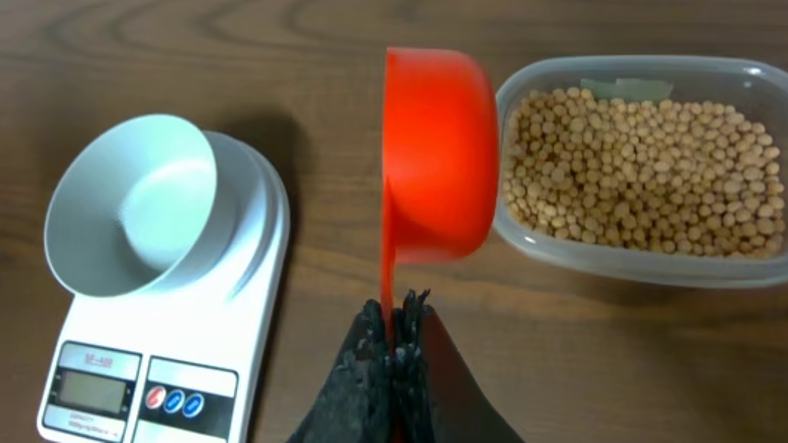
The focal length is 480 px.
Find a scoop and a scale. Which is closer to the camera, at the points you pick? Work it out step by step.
Scoop: at (440, 125), depth ≈ 10.2 cm
Scale: at (151, 384), depth ≈ 30.6 cm
Comparison: 10.2 < 30.6
Closer to the camera: scoop
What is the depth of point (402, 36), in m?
0.40
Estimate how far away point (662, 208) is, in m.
0.25
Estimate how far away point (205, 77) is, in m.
0.43
